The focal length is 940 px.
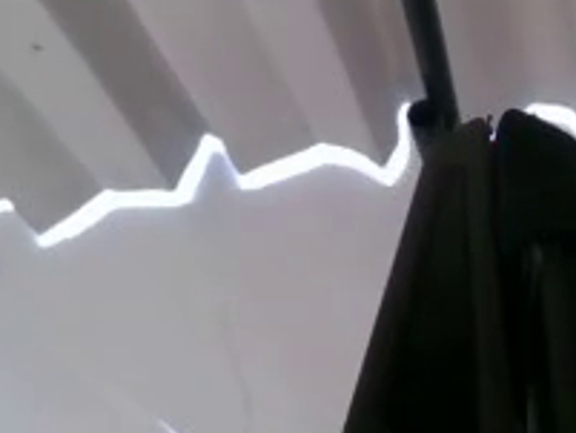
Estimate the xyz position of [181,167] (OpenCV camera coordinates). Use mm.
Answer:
(-176, -82, 1616)

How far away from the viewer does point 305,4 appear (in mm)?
1230

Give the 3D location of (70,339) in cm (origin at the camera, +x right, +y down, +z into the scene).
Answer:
(-34.2, 19.8, 154.9)

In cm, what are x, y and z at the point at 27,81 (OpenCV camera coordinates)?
(-37.1, -19.4, 139.0)

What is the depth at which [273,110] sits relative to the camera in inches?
56.24

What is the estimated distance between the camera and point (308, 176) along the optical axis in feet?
5.071

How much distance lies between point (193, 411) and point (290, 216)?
1.116ft

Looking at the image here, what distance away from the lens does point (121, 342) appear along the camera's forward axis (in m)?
1.518

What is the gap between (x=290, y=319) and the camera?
1449 millimetres

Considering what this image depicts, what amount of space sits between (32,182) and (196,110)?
33.5cm

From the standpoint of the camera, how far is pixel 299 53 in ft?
4.301

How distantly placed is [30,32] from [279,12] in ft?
1.128

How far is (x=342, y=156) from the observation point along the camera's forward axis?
1527mm

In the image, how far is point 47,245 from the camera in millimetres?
1643

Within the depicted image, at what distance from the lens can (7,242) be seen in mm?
1670
